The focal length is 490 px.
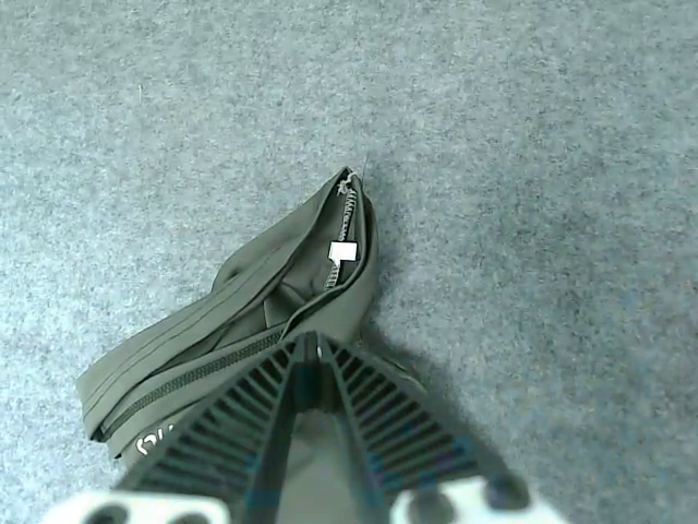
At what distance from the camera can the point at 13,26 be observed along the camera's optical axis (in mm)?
419

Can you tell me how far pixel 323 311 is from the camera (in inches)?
11.72

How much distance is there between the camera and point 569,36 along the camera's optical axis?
1.133 ft

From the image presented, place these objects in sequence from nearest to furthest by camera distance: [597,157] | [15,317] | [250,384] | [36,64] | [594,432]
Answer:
[250,384], [594,432], [597,157], [15,317], [36,64]

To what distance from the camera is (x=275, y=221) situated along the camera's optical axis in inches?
13.66

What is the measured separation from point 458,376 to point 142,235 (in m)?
0.243

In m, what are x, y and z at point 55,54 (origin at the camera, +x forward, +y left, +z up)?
(0.405, 0.241, 0.172)

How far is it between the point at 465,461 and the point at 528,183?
277 mm

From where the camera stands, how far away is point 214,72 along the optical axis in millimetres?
380

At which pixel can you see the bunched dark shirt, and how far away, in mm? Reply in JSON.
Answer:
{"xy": [289, 295], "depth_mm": 307}

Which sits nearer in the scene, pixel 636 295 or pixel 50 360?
pixel 636 295

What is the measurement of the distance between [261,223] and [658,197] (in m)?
0.261

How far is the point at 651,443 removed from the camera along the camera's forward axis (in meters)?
0.284

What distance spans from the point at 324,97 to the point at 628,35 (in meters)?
0.215

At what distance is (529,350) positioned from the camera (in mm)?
304

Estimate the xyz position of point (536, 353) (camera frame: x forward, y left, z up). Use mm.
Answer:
(303, -116, -55)

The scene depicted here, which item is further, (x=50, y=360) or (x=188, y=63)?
(x=188, y=63)

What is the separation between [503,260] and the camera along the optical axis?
0.318 metres
